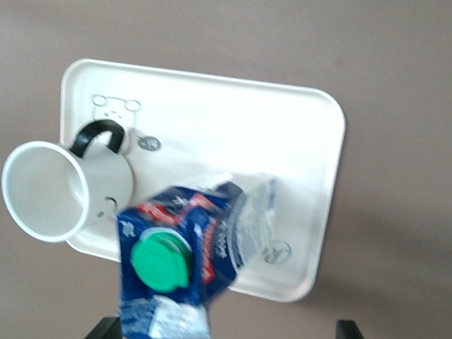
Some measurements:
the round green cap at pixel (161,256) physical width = 3.5 centimetres.
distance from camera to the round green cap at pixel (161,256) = 19.1 centimetres.
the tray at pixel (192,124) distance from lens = 38.4 centimetres.
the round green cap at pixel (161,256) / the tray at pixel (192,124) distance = 22.2 centimetres.
